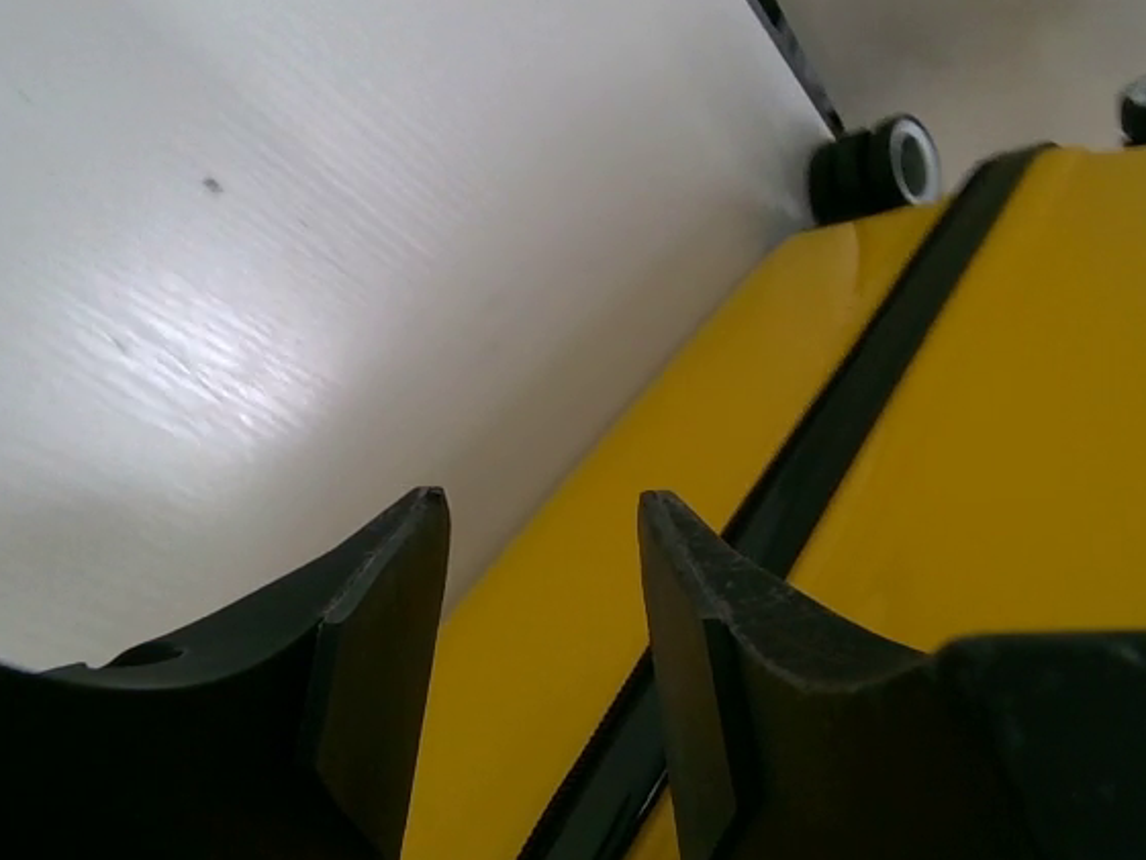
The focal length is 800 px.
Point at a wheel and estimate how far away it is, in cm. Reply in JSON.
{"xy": [873, 170], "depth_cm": 37.8}
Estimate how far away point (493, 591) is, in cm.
25.9
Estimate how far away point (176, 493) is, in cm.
20.2
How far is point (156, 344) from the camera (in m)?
0.199
